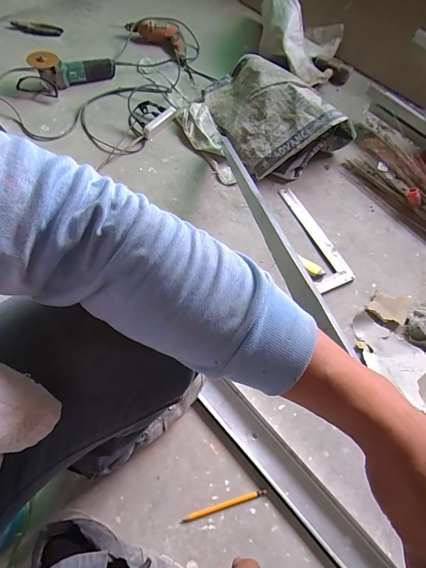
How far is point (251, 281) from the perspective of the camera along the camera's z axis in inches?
8.65

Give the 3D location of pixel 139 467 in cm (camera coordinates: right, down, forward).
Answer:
(-14.2, 35.8, 62.7)

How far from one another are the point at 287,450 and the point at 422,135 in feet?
3.645

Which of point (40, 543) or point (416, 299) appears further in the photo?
point (416, 299)

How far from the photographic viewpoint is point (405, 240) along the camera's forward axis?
93.1cm

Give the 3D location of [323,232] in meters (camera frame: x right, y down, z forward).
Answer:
(0.315, -0.146, 0.921)

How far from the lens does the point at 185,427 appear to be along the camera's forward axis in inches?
26.20

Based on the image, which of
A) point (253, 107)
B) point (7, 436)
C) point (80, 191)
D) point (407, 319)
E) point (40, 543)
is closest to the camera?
point (80, 191)

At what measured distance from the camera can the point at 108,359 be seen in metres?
0.272

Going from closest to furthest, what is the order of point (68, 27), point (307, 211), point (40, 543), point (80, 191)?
point (80, 191) < point (40, 543) < point (307, 211) < point (68, 27)

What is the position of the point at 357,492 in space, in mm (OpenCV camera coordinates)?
(280, 406, 626)

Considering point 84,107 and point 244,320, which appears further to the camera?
point 84,107

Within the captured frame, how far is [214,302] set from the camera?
0.206 meters

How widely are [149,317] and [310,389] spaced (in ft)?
0.391

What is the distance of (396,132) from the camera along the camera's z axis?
3.738 feet

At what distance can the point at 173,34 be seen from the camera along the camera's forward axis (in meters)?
1.305

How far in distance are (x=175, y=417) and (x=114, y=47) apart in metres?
1.423

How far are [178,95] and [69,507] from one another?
125.7 cm

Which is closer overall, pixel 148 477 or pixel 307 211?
pixel 148 477

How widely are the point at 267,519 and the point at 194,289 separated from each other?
1.968 feet

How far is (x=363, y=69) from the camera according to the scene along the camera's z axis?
1.403 m

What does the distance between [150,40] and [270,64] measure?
0.507m

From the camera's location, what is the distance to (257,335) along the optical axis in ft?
0.674
